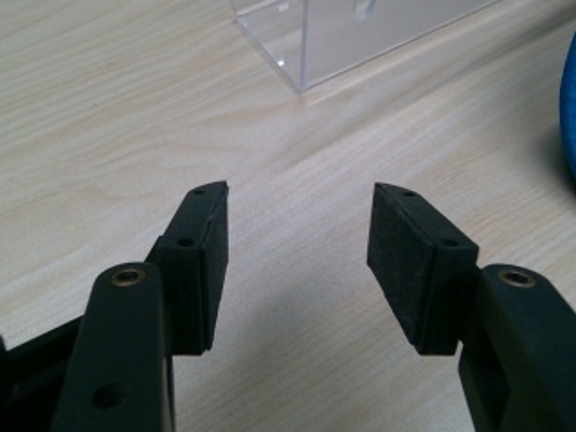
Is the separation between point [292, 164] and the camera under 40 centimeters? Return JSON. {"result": true}
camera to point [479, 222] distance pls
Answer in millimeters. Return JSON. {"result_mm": 147}
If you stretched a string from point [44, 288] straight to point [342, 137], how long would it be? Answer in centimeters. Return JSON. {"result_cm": 12.8}
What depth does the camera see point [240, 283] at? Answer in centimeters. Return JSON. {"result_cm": 13.5}
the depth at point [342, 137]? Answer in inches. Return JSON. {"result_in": 6.6}
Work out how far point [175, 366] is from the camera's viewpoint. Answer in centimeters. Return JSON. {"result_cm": 12.1}
